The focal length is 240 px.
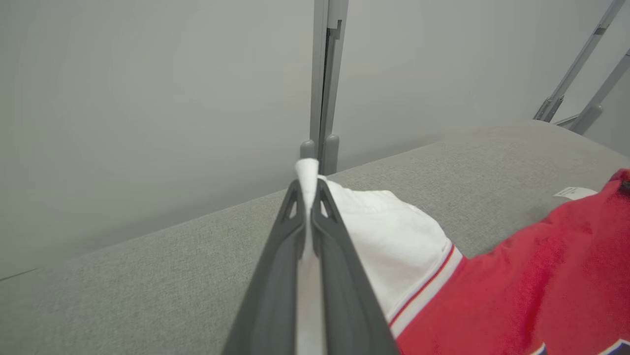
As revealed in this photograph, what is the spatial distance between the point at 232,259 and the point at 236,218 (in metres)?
0.06

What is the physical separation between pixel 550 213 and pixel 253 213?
1.176 feet

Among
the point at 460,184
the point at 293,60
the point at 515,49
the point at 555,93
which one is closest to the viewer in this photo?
the point at 460,184

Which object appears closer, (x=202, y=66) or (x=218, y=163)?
(x=202, y=66)

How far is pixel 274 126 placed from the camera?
0.50 m

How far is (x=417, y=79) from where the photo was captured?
0.56 meters

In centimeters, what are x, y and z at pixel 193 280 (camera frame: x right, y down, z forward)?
(-11.0, 9.9, 21.9)

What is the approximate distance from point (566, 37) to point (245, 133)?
96.8cm

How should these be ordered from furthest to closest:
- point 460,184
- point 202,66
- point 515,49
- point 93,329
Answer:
point 515,49
point 202,66
point 460,184
point 93,329

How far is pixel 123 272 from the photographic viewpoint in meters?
0.23

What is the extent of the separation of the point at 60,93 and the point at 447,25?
2.241ft

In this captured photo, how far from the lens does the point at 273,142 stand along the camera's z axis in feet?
1.74

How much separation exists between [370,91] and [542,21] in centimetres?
52.7

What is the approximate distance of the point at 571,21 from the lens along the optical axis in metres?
0.63

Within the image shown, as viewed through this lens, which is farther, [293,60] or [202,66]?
[293,60]

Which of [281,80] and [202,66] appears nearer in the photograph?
[202,66]

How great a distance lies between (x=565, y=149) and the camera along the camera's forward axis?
0.43 m

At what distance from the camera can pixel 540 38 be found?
24.97 inches

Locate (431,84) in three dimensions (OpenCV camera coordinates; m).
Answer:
(0.294, -0.222, 0.592)

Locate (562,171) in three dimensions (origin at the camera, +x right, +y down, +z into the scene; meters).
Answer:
(0.401, -0.002, 0.369)

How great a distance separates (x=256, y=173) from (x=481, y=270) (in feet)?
1.53

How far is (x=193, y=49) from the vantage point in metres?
0.35

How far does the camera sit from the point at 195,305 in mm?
201
